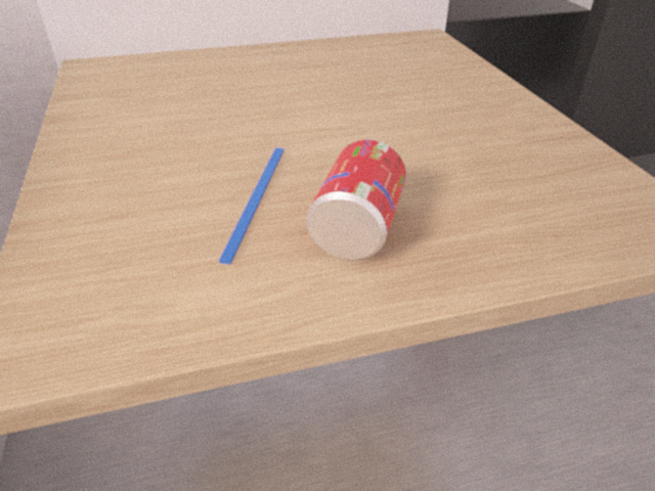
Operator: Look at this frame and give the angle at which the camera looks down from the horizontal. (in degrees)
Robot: 39 degrees
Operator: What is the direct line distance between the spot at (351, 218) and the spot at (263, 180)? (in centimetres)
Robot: 17.4 cm
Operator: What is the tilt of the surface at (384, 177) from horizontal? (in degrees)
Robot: 39 degrees
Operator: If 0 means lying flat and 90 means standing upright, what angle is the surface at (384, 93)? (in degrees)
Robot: 0 degrees
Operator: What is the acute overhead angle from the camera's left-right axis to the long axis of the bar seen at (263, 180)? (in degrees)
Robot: 81 degrees
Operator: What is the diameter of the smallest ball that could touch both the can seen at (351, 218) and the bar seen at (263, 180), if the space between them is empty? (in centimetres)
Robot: 7.1 cm
